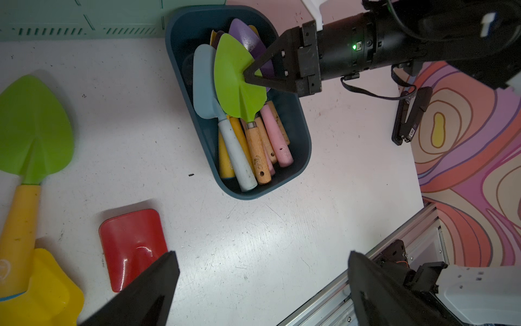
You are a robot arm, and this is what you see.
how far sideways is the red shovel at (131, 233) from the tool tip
16.5 cm to the left.
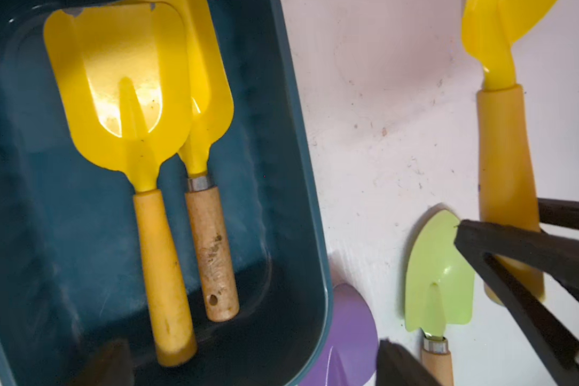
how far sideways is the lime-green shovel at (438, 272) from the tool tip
16.1 cm to the right.
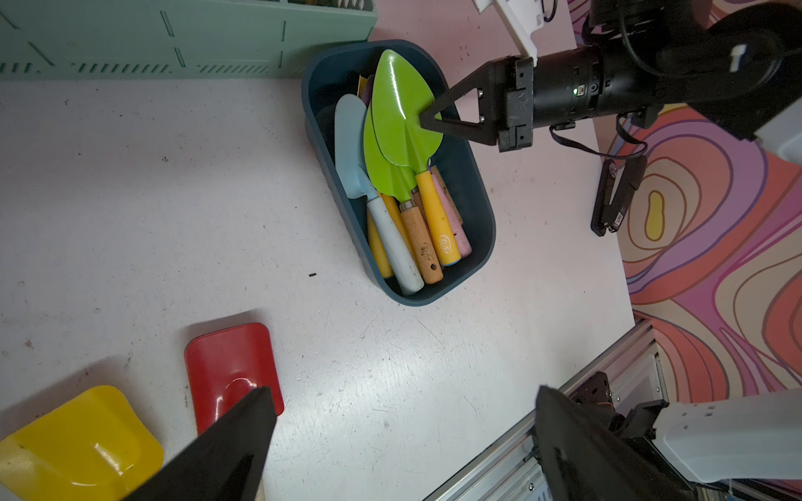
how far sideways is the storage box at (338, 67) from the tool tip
6.3 cm to the left.
